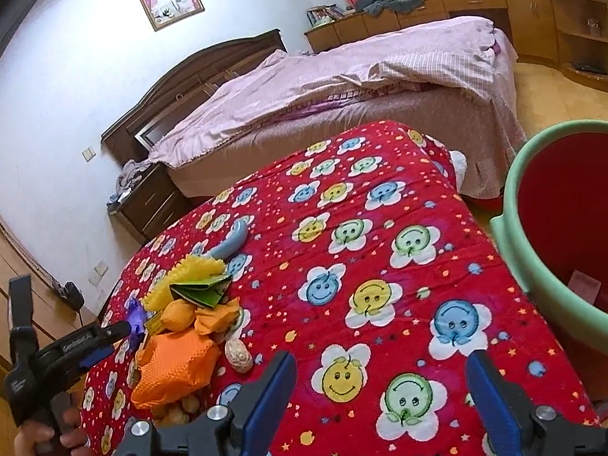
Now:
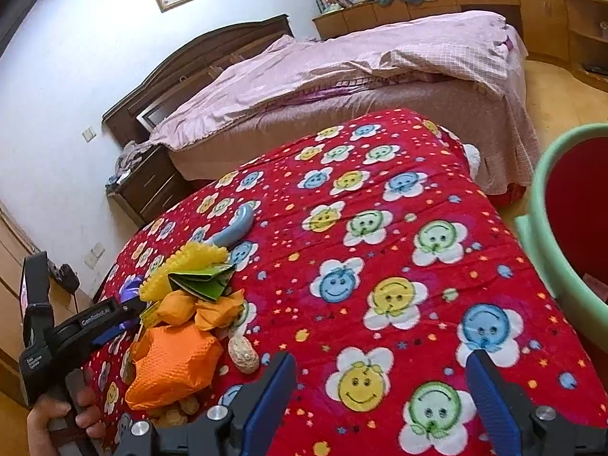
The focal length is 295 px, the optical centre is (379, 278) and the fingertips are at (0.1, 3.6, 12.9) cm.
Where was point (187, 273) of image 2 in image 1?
[186, 284]
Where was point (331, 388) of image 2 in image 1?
[316, 383]
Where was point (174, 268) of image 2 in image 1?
[174, 280]
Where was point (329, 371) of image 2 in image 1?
[314, 367]
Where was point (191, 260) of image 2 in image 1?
[191, 272]
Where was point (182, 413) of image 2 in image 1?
[184, 411]
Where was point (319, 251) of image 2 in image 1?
[306, 259]
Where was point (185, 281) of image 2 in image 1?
[185, 290]
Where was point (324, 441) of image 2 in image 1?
[309, 431]
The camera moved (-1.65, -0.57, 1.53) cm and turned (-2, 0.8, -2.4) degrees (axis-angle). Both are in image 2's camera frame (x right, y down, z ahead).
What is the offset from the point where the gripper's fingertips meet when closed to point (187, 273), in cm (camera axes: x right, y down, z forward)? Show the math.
Match in image 1: (186, 284)
Lens distortion: too large to triangulate
Depth ≈ 18.5 cm
Right of the camera ≈ -14.3 cm
Down from the camera ≈ -0.4 cm
From the fingertips = (right, down, depth) - fingertips = (-14.3, -0.4, 18.5) - (0.1, 3.6, 12.9) = (-14.4, -4.0, 5.6) cm
If I closed now, would that point be between the fingertips? no
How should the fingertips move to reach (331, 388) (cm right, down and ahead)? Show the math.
Match in image 1: (316, 383)
Lens distortion: small
Corrected for the turn = (316, 383) rotated by (2, -0.8, 2.4) degrees = (308, 369)
Disparity in x = 308 - 331 = -23 px
Pixels from centre = 308 - 379 = -71 px
Depth = (focal length * move right - pixels from centre * move ahead) / disparity = (295 * (-1.65) - (-71) * 1.53) / (-23) = (-486.75 - (-108.63)) / (-23) = -378.12 / (-23) = 16.4 cm
Right of the camera ≈ -2.8 cm
Down from the camera ≈ 6.5 cm
From the fingertips = (right, down, depth) - fingertips = (-2.8, 6.5, 16.4) - (0.1, 3.6, 12.9) = (-2.9, 2.9, 3.5) cm
If I closed now, would that point be between the fingertips? no
